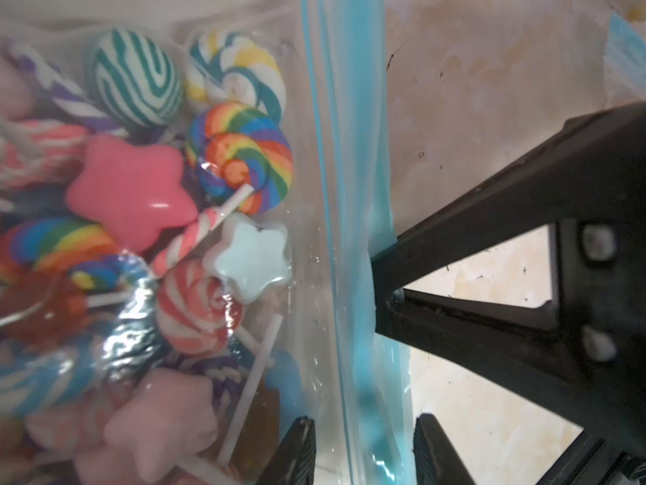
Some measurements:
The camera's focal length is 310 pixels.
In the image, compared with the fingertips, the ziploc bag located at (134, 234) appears higher.
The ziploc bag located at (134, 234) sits 8 cm from the gripper's fingertips.
